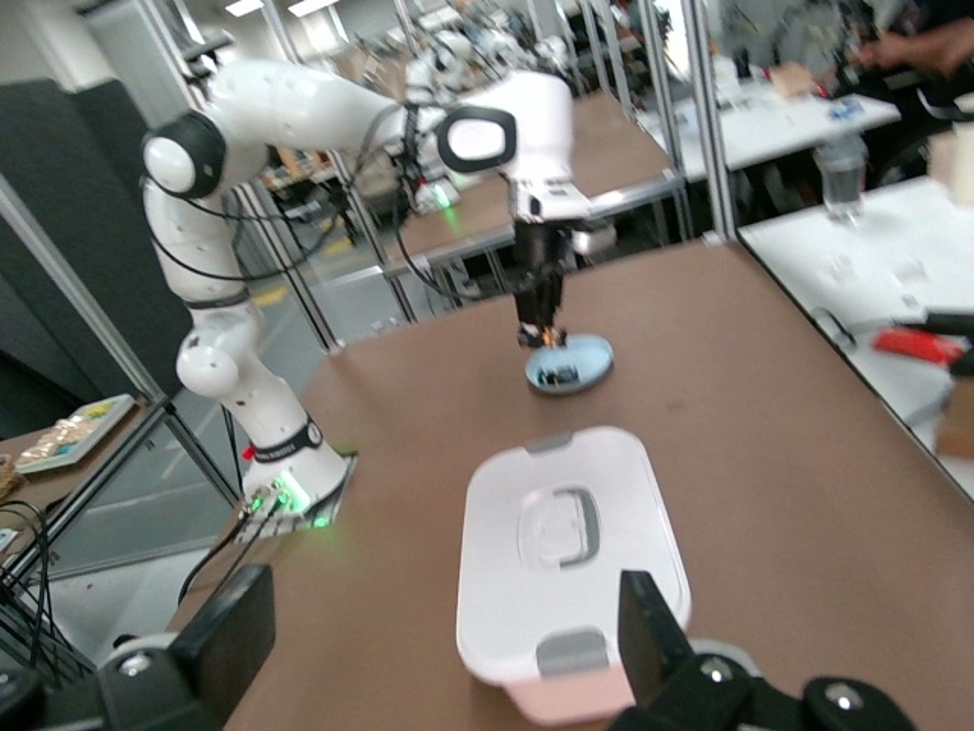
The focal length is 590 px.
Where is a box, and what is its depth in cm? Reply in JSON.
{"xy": [566, 510], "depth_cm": 69.4}
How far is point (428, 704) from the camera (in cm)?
71.6
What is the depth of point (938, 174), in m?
1.426
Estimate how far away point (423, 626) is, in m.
0.818
